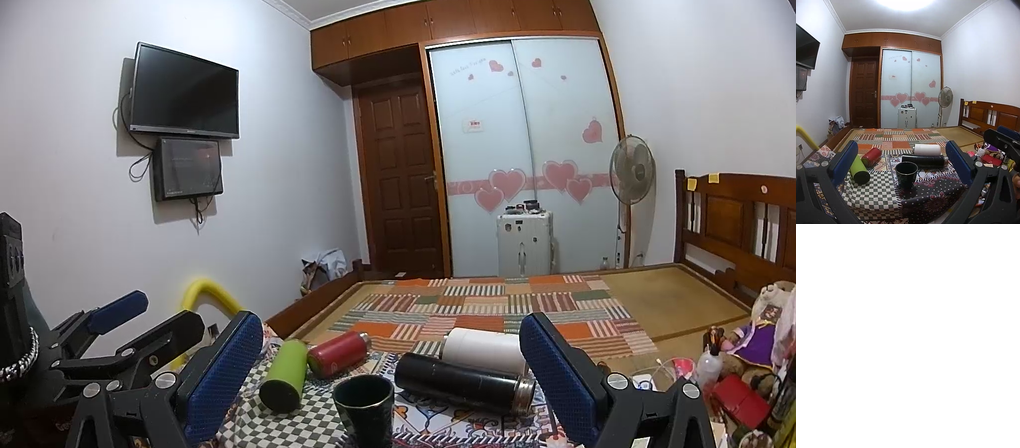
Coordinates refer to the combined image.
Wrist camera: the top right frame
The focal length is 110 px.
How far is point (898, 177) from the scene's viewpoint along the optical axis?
0.29 metres

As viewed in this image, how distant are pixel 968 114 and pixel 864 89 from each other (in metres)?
2.64

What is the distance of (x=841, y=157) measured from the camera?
76mm

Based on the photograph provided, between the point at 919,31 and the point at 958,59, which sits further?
the point at 919,31

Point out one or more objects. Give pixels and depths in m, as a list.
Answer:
- green bottle (858, 170): 0.304 m
- white bottle (927, 149): 0.484 m
- red bottle (871, 156): 0.434 m
- black flask (924, 159): 0.422 m
- patterned cloth (870, 191): 0.272 m
- dark cup (906, 175): 0.277 m

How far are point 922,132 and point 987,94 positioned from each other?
1141 millimetres

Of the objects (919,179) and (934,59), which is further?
(934,59)

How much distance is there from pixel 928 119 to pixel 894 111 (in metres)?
0.85

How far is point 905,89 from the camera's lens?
94.64 inches

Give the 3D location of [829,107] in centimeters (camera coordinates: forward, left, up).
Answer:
(167.1, 155.9, 8.1)

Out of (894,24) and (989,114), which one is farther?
(894,24)

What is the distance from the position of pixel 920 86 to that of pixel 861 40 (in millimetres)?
1870

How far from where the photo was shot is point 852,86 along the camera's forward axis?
2681mm

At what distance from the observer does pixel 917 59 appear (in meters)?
2.33

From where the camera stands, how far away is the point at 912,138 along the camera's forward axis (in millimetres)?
1289

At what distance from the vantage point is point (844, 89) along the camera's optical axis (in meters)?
2.53

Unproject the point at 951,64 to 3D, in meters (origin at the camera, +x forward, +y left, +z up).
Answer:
(2.061, -0.995, 1.055)

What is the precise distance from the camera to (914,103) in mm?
2480
